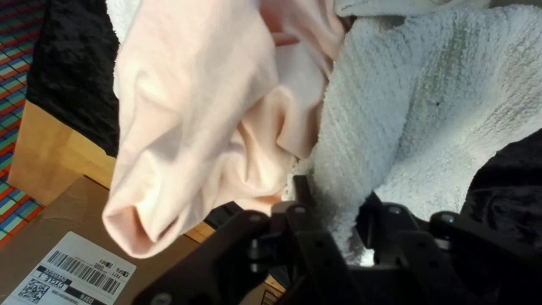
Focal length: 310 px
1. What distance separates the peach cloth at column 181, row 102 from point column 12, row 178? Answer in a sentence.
From the peach cloth at column 181, row 102 to point column 12, row 178 it is 57.6 centimeters.
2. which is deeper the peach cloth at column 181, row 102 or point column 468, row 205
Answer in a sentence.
In this photo, of the peach cloth at column 181, row 102 and point column 468, row 205, the more distant one is point column 468, row 205.
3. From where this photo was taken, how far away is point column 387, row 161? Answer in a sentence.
Seen from the camera, point column 387, row 161 lies at a depth of 14.9 centimeters.
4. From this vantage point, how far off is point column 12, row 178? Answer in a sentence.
Point column 12, row 178 has a depth from the camera of 55.9 centimeters.
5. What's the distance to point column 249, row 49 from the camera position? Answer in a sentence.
Measured from the camera, point column 249, row 49 is 16.0 centimeters away.
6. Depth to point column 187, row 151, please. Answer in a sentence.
From where the picture was taken, point column 187, row 151 is about 16.3 centimeters away.
